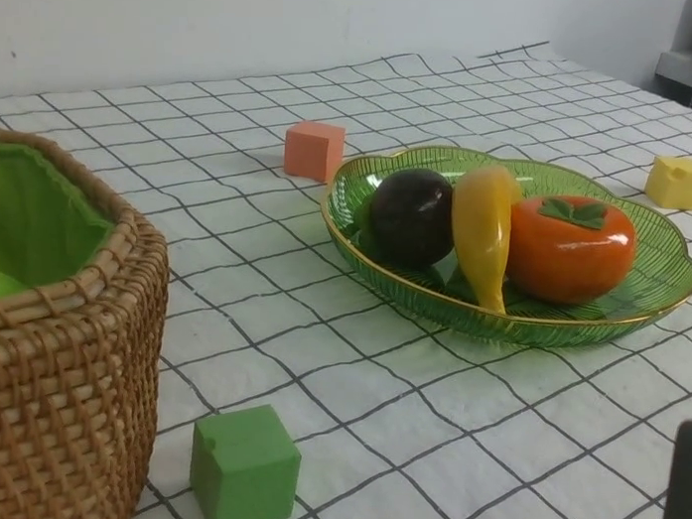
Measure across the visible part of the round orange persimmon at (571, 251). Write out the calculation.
Real span: about 6.8 cm
Endpoints: (567, 304), (576, 196)
Span in pixels = sqrt((576 - 567)^2 + (304 - 196)^2) = 108 px
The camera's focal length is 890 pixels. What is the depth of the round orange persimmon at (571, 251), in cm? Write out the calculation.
Depth = focal length * real span / span in pixels = 890 * 6.8 / 108 = 56.0 cm
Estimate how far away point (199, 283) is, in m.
0.547
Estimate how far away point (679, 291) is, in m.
0.561
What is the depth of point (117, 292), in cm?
29.8
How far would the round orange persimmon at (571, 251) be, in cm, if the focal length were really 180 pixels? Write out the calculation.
Depth = focal length * real span / span in pixels = 180 * 6.8 / 108 = 11.3 cm
